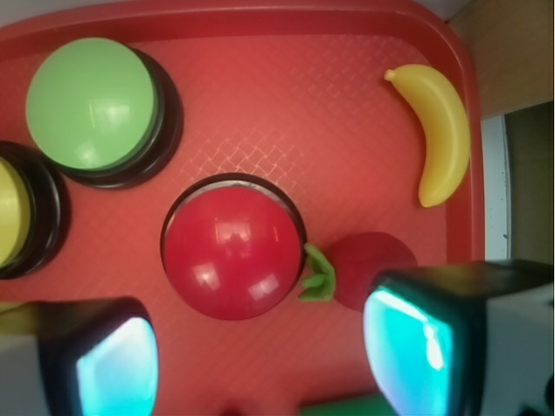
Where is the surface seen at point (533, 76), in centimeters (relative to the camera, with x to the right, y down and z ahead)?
(14.5, -7.3, 13.4)

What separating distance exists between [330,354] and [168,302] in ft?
0.370

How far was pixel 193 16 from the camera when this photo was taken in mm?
162

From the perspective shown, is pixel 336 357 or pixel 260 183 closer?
pixel 260 183

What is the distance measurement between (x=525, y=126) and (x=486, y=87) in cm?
5.5

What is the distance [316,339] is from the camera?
0.615ft

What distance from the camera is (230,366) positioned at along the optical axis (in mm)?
185

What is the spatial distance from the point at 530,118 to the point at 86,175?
0.962 feet

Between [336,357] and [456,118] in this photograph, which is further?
[336,357]

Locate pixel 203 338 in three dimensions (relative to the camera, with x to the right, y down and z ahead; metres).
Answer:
(-0.039, 0.082, 0.183)

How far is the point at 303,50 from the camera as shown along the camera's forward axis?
178mm

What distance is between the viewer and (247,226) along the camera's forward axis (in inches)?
5.52

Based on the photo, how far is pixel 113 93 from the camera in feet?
0.463

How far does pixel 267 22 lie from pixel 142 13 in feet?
0.243

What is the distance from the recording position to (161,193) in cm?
17.6

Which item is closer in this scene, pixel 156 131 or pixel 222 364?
pixel 156 131

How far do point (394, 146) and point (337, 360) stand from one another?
0.148 metres

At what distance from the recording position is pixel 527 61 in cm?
13.5

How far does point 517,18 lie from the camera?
0.133 metres

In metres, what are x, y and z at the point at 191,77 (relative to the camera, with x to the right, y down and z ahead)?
(-0.045, -0.083, 0.174)

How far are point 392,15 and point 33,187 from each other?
23.9 cm
